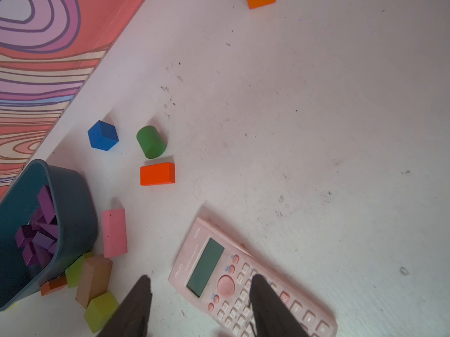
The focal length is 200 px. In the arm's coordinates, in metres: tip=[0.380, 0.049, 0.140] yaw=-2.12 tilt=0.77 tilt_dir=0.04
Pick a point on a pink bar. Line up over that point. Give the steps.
Pink bar: at (113, 233)
Spot straight below the gripper: (258, 243)
Gap right in the image ~ -0.196 m
Gap up in the image ~ 0.001 m
Image right, in the arm's axes = (cos(yaw), sin(yaw)) = (cos(-2.12), sin(-2.12)) = (-0.522, -0.853)
Image up, in the arm's axes = (-sin(yaw), cos(yaw)) = (0.853, -0.522)
Move = gap right * image right + gap up * image up = -0.196 * (-0.522, -0.853) + 0.001 * (0.853, -0.522) = (0.103, 0.167) m
New position = tip + move = (0.380, 0.049) + (0.103, 0.167) = (0.483, 0.216) m
Distance to move = sqrt(0.103**2 + 0.167**2) = 0.196 m
Already lined up (within 0.02 m)? 0.196 >= 0.02, so no
